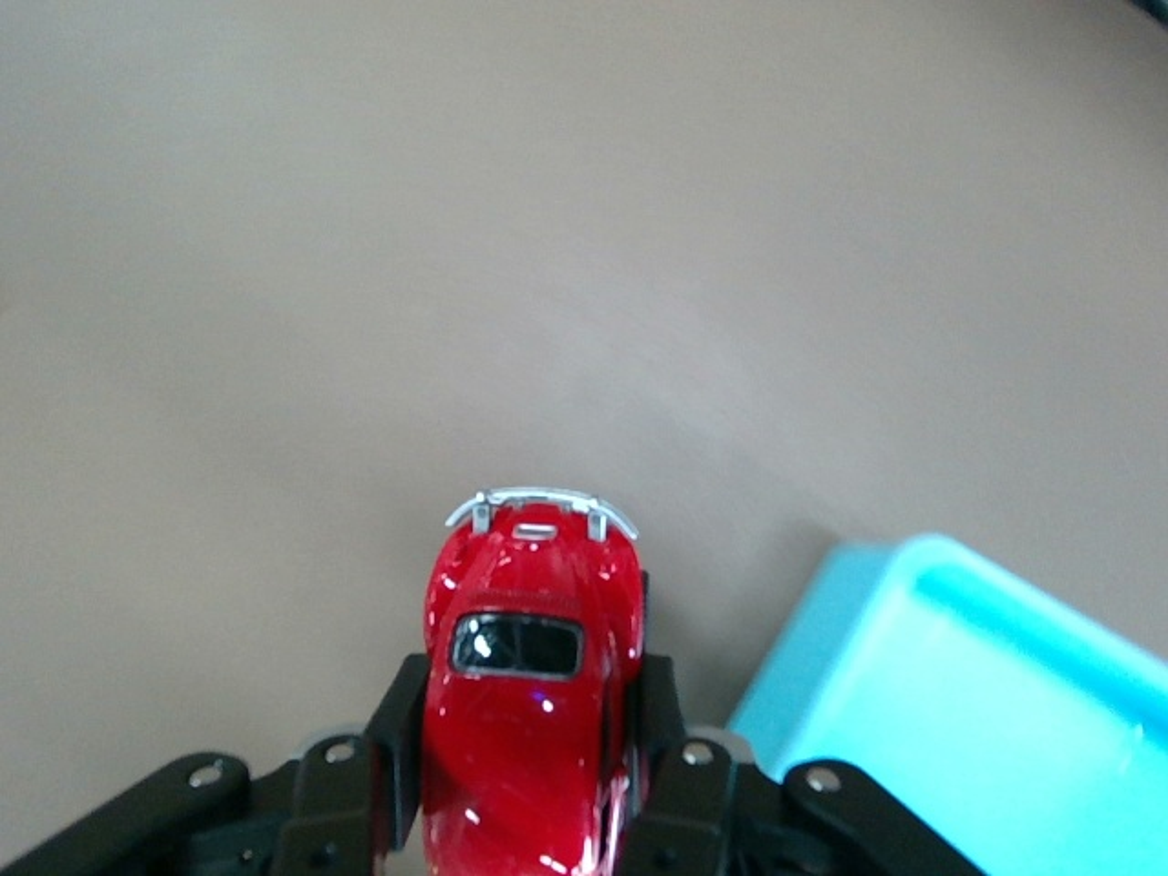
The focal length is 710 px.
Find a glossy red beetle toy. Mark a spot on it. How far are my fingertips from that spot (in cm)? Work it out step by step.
Where the fingertips would meet: at (542, 697), depth ≈ 16.4 cm
Glossy red beetle toy: at (531, 694), depth ≈ 12.5 cm
Ahead = object depth − fingertip depth = 12.5 − 16.4 = -3.9 cm
Right of the fingertips ≈ 0.1 cm
Down from the fingertips ≈ -1.5 cm
Straight-line distance = √(ahead² + right² + down²) = √((-3.9)² + 0.1² + (-1.5)²) = 4.2 cm
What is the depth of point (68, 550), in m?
0.343
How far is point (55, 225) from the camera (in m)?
0.353
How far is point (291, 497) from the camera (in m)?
0.339
